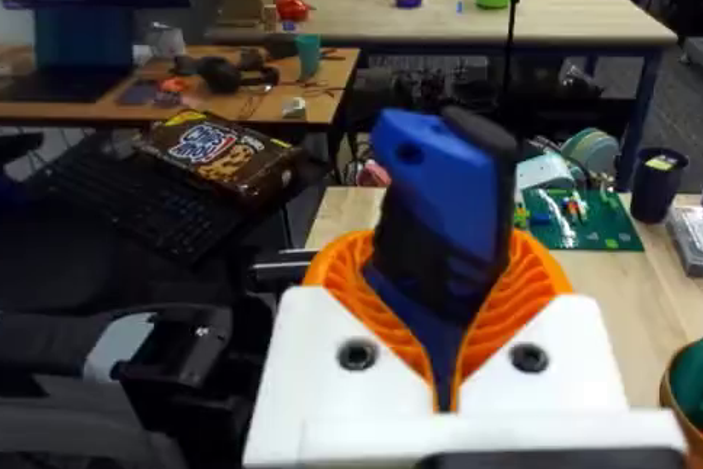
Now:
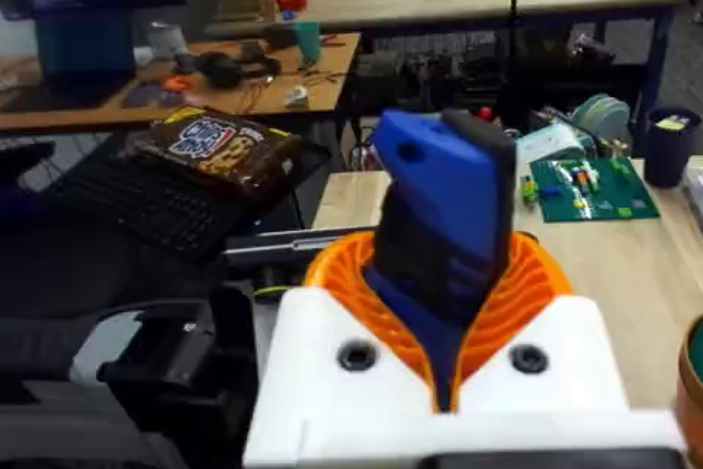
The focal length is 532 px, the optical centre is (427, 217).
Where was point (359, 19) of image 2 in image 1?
[358, 35]
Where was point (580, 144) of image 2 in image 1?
[570, 175]
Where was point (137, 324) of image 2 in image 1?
[149, 325]
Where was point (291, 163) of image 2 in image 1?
[290, 174]
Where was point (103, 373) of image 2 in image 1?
[117, 372]
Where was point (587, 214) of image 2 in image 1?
[575, 243]
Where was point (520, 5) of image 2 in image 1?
[517, 33]
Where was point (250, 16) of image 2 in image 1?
[250, 23]
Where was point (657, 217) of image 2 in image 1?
[641, 250]
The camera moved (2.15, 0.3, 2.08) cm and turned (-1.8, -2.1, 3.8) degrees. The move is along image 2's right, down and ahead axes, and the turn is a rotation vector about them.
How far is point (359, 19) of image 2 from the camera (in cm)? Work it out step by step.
In image 1: (358, 35)
Lens distortion: small
Corrected for the turn = (358, 35) rotated by (1.8, 2.1, -3.8) degrees = (365, 21)
Shift in x = 365 - 359 = 6 px, too small to triangulate
Estimated depth ≈ 212.8 cm
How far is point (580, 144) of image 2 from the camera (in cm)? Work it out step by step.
In image 1: (570, 175)
Lens distortion: small
Corrected for the turn = (570, 175) rotated by (1.8, 2.1, -3.8) degrees = (588, 147)
Shift in x = 588 - 580 = 8 px, too small to triangulate
Estimated depth ≈ 92.5 cm
